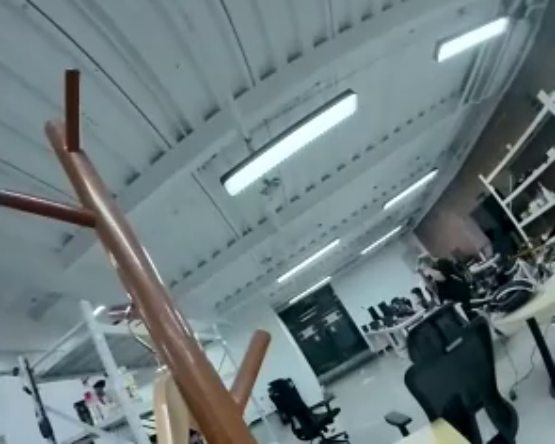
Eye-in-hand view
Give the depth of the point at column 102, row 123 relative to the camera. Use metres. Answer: 1.52 metres
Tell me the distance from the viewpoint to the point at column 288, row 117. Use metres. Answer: 2.58 metres
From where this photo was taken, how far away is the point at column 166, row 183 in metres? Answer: 1.94 metres
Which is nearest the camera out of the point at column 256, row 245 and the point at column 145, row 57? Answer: The point at column 145, row 57
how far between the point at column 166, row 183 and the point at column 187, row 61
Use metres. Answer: 0.79 metres
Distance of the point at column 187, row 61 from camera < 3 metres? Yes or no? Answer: Yes
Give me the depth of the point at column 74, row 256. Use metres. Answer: 1.81 metres
